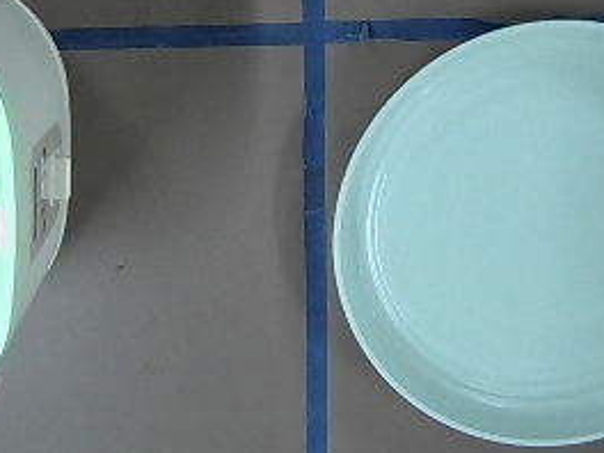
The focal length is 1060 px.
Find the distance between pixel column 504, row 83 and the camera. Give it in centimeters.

Approximately 48.0 centimeters.

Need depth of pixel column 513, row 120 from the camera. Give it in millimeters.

487 millimeters or so.

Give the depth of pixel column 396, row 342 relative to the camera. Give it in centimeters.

Roughly 50.7 centimeters from the viewpoint.

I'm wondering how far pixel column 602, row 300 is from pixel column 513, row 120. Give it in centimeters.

Best guess: 9.9 centimeters.

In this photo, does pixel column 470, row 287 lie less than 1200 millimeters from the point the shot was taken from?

Yes.

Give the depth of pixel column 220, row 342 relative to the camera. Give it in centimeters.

Somewhere near 52.2 centimeters.

